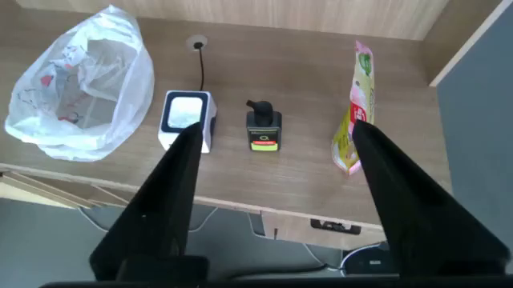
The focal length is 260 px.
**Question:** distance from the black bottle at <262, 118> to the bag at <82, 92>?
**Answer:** 0.457 metres.

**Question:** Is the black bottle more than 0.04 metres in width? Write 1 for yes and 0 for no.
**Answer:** 1

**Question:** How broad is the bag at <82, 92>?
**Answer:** 0.302 metres.

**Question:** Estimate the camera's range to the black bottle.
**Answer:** 0.451 metres.

